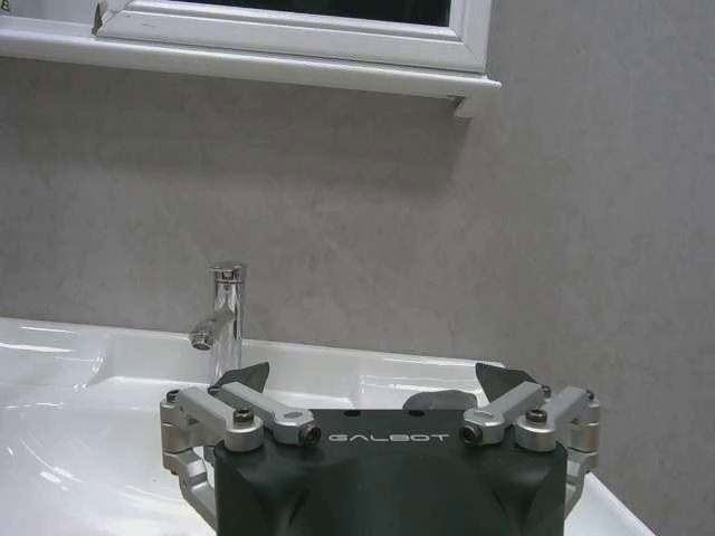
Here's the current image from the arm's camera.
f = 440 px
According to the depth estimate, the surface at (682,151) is 25.6 in from the camera.
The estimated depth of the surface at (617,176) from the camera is 25.7 in.
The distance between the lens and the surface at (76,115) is 25.4 in.
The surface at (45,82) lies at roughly 25.2 in from the camera.
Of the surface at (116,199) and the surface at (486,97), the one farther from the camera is the surface at (116,199).
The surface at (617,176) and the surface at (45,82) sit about 34.1 in from each other.
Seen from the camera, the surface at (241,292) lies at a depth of 22.9 in.
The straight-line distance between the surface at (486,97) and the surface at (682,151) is 13.6 in.
